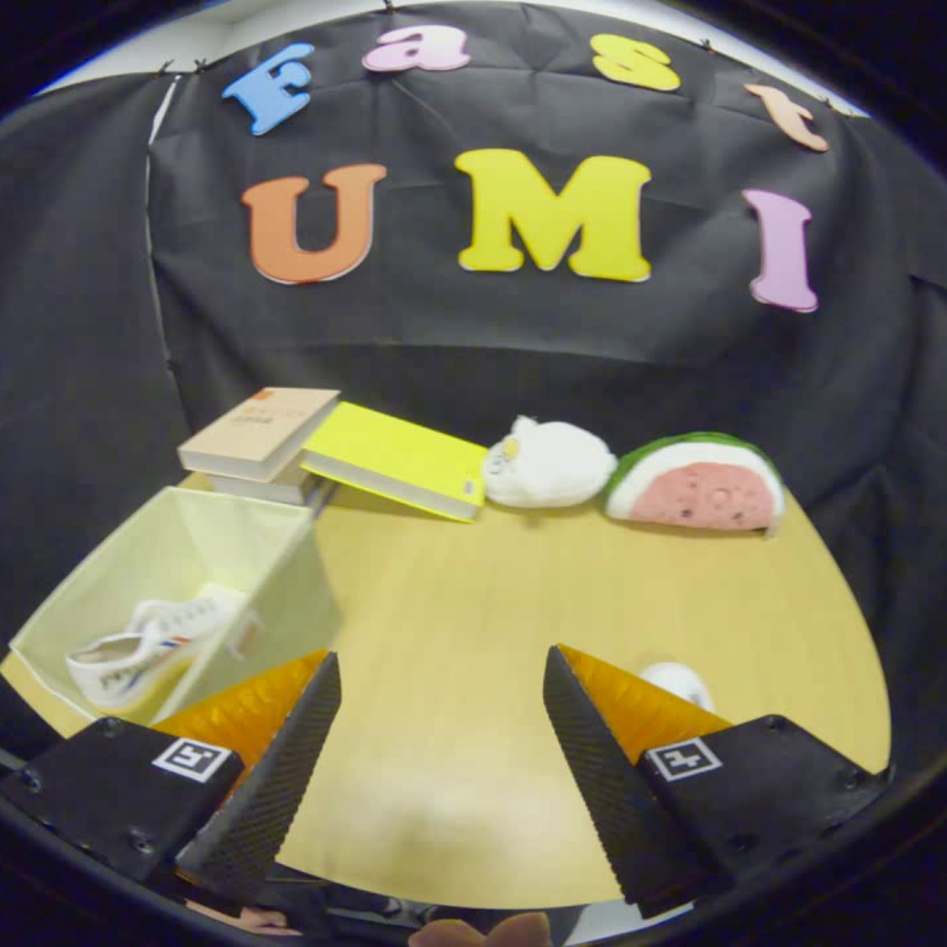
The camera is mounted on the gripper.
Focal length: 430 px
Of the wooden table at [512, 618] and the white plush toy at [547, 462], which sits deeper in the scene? The white plush toy is the more distant one.
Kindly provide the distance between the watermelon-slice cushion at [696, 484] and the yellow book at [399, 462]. 419 mm or so.
